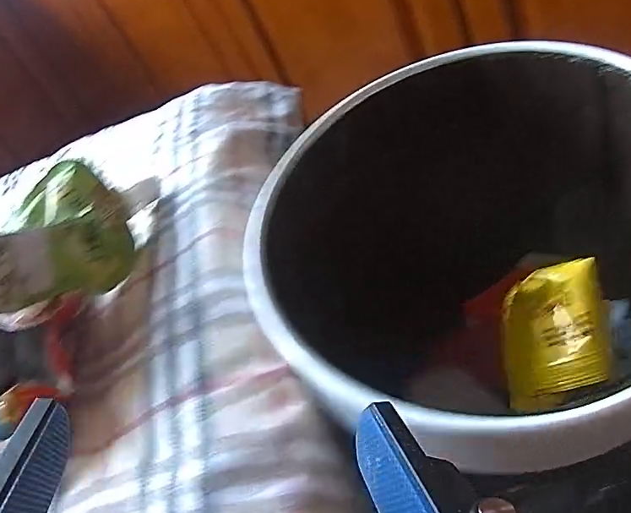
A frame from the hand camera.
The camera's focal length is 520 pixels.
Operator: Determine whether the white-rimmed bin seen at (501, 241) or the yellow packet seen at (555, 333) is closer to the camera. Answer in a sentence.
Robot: Checking the white-rimmed bin seen at (501, 241) against the yellow packet seen at (555, 333), the one with less depth is the yellow packet.
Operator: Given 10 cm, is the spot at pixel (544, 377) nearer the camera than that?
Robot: no
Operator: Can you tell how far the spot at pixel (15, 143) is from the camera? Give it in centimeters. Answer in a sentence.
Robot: From the lens, the spot at pixel (15, 143) is about 141.8 cm away.
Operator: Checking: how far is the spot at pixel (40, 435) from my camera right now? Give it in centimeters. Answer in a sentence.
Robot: The camera sees the spot at pixel (40, 435) at a depth of 9.3 cm.
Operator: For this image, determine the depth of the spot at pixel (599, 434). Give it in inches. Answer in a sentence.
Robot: In this image, the depth of the spot at pixel (599, 434) is roughly 4.7 in.
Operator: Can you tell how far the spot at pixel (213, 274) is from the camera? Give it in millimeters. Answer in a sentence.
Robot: The estimated depth of the spot at pixel (213, 274) from the camera is 215 mm.
